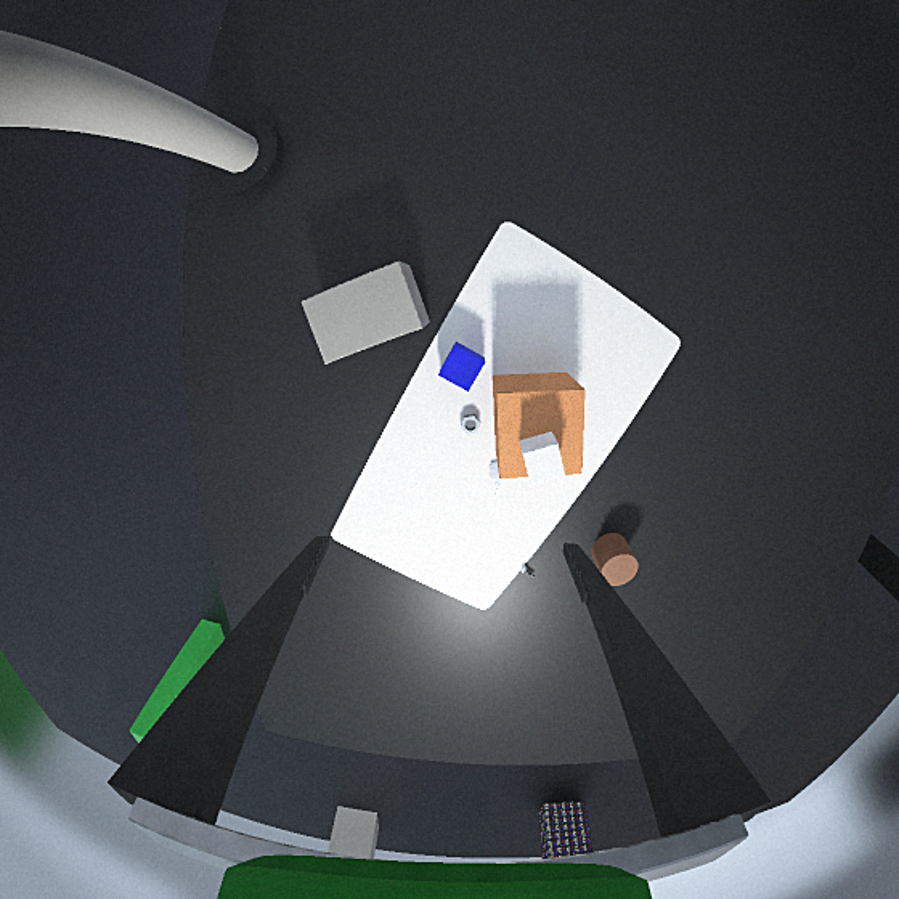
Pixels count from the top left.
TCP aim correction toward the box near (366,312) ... left 7 centimetres and up 7 centimetres
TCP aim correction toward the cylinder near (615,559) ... right 20 centimetres and down 20 centimetres
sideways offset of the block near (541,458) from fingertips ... right 8 centimetres
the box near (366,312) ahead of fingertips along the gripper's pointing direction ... 25 centimetres
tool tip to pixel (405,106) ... 44 centimetres
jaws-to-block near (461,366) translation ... right 1 centimetre, up 2 centimetres and forward 29 centimetres
